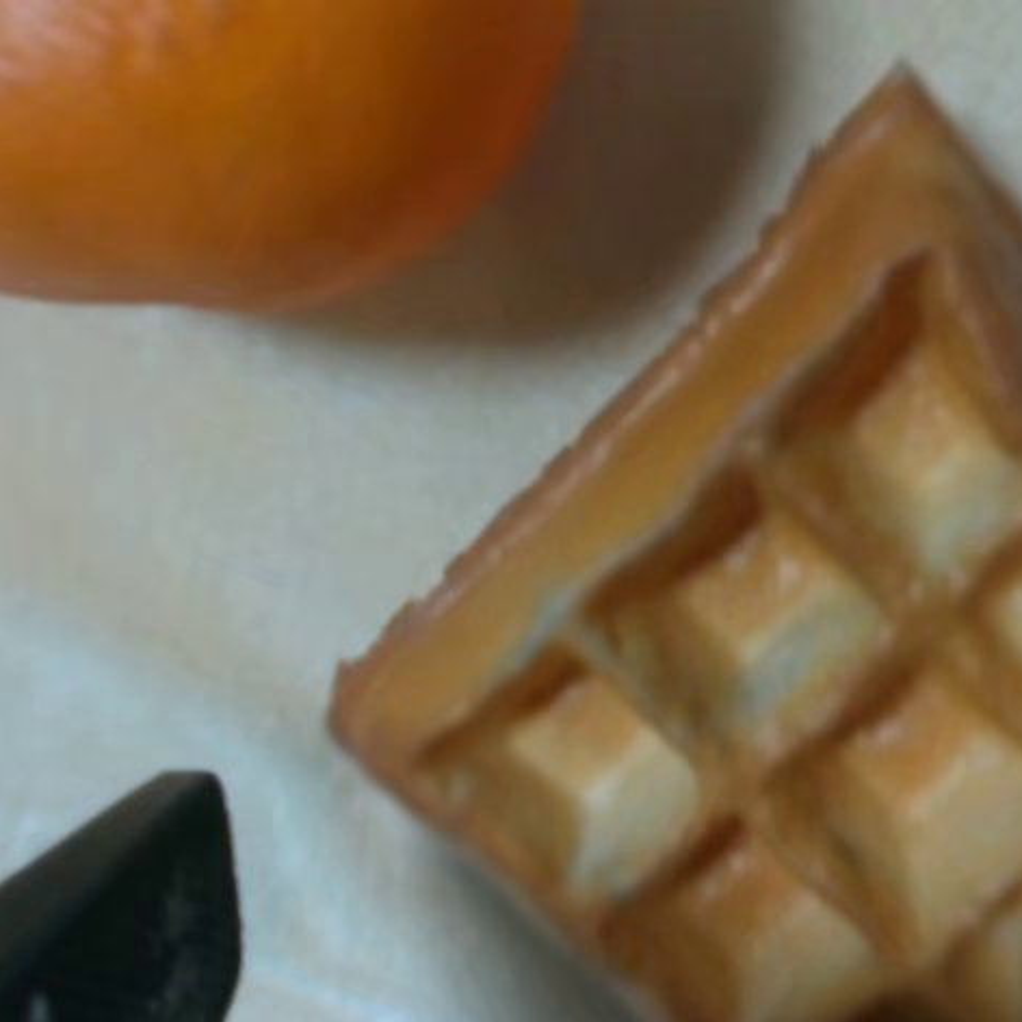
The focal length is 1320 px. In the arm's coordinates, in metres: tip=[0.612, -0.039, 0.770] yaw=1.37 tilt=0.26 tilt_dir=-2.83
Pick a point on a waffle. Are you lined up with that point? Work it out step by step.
Waffle: at (819, 693)
Going straight down, the gripper lands at: (720, 849)
Error right in the image ≈ 0.009 m
Error up in the image ≈ 0.017 m
Image right, in the arm's axes = (cos(yaw), sin(yaw)) = (cos(1.37), sin(1.37)) = (0.199, 0.980)
Image up, in the arm's axes = (-sin(yaw), cos(yaw)) = (-0.980, 0.199)
Move = error right · image right + error up · image up = 0.009 · (0.199, 0.980) + 0.017 · (-0.980, 0.199) = (-0.015, 0.012) m
Goal = tip + move = (0.612, -0.039) + (-0.015, 0.012) = (0.597, -0.027) m
Distance to move = √((-0.015)² + 0.012²) = 0.019 m
Lined up (within 0.02 m)? 0.019 < 0.02, so yes
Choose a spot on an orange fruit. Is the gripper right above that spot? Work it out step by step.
Orange fruit: at (256, 130)
Going straight down, the gripper lands at: (720, 849)
Error right in the image ≈ -0.034 m
Error up in the image ≈ 0.061 m
Image right, in the arm's axes = (cos(yaw), sin(yaw)) = (cos(1.37), sin(1.37)) = (0.199, 0.980)
Image up, in the arm's axes = (-sin(yaw), cos(yaw)) = (-0.980, 0.199)
Move = error right · image right + error up · image up = -0.034 · (0.199, 0.980) + 0.061 · (-0.980, 0.199) = (-0.067, -0.021) m
Goal = tip + move = (0.612, -0.039) + (-0.067, -0.021) = (0.545, -0.060) m
Distance to move = √((-0.067)² + (-0.021)²) = 0.070 m
Lined up (within 0.02 m)? 0.070 ≥ 0.02, so no
